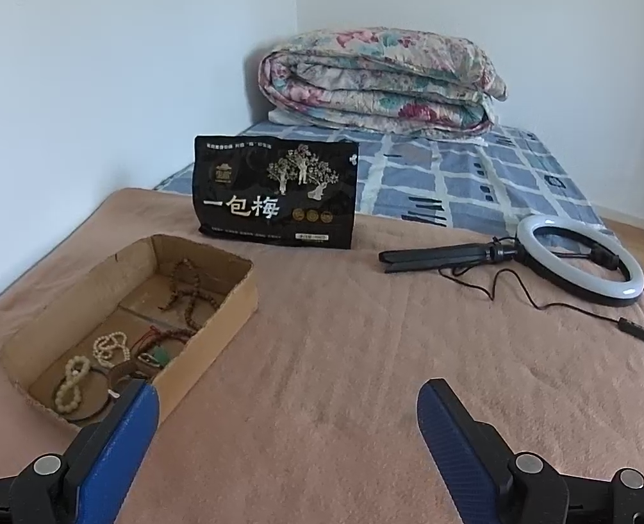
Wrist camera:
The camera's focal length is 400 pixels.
How much distance separates the camera from pixel 78,323, in metres? Roughly is fine.

Pixel 78,323 sits about 0.38 meters away.

Estimate the camera's range to pixel 464,147. In metres, please. Roughly is fine.

It's 1.08 meters away.

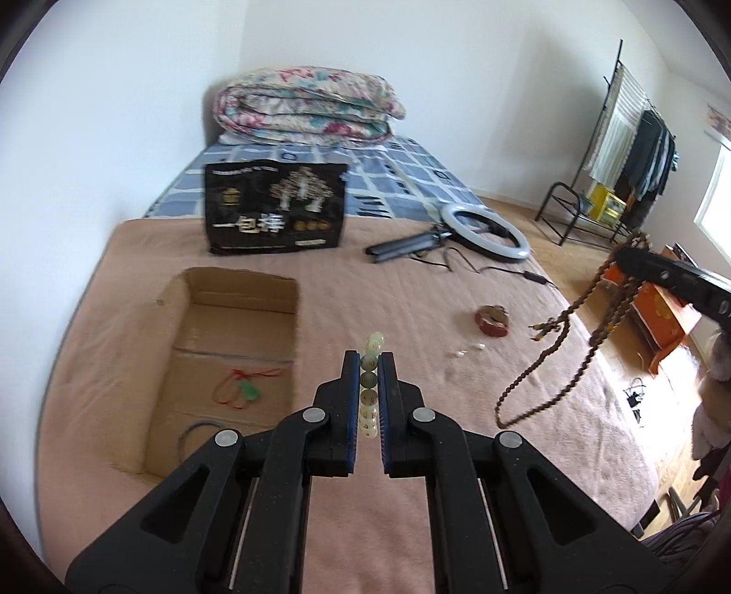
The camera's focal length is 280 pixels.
How much distance separates the camera from pixel 198,103, in metres? Roughly is fine.

Pixel 198,103 sits about 0.69 meters away.

Estimate the camera's range to pixel 516,137. In metres, please. Roughly is fine.

It's 1.54 meters away.

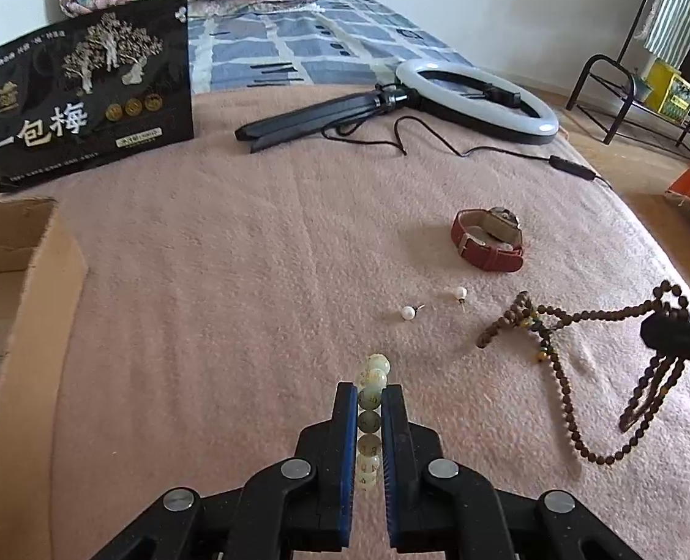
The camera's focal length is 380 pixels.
How much distance separates the camera from pixel 308,453, in metres? Roughly is fine.

Pixel 308,453 sits about 0.08 meters away.

Estimate the camera's range to pixel 279,293. In metres, please. Roughly is fine.

It's 0.23 meters away.

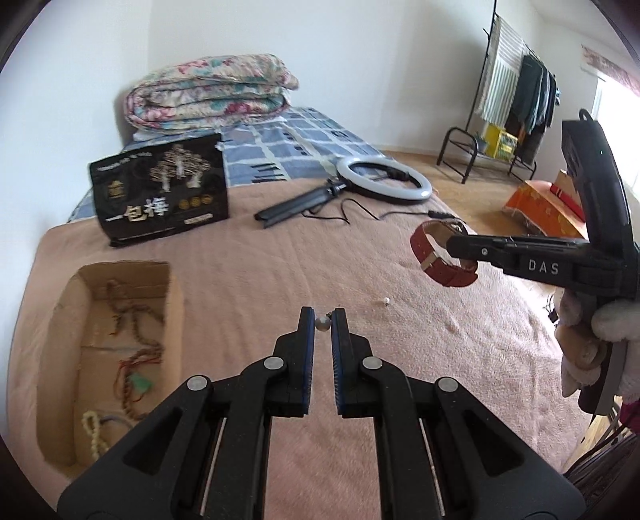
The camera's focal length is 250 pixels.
How much distance separates the camera from pixel 508,210, in metres? Roughly is fine.

Pixel 508,210 sits about 1.34 meters away.

Estimate the camera's range to pixel 364,402. In metres, please. Roughly is fine.

It's 0.06 meters away.

